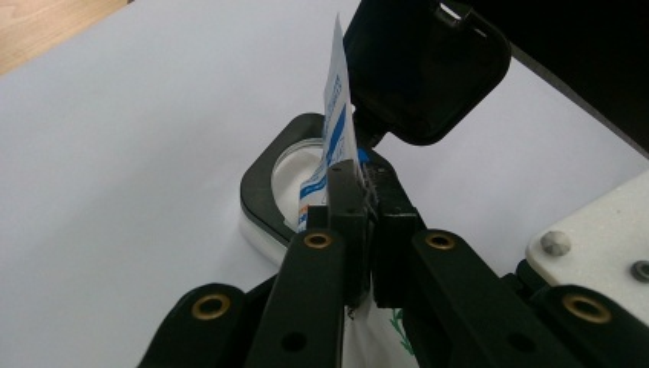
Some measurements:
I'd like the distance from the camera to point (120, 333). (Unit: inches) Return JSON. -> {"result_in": 8.0}
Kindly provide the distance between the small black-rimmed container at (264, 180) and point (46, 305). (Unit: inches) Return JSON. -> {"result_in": 6.2}
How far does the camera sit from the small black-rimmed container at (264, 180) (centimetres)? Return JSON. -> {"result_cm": 17.3}
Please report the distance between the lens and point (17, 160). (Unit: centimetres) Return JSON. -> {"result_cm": 22.2}
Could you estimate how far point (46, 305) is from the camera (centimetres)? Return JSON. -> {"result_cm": 19.8}
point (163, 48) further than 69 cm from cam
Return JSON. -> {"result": false}
